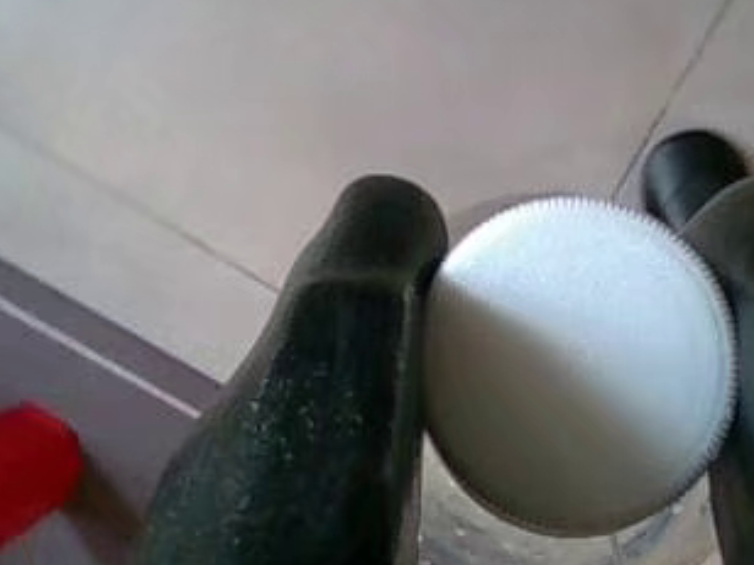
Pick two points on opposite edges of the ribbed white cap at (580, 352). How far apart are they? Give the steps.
Real span: about 2.7 cm
Opposite edges: (580, 199), (580, 536)
Span in pixels = 536 - 199 = 337 px
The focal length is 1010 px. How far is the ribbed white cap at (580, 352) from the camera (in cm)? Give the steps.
Distance from the camera = focal length * real span / span in pixels = 1010 * 2.7 / 337 = 8.1 cm
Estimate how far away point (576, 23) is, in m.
0.599
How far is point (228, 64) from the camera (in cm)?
63.8
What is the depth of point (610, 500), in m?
0.079
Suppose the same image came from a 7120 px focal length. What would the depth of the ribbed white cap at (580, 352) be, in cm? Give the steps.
Distance from the camera = focal length * real span / span in pixels = 7120 * 2.7 / 337 = 57.0 cm
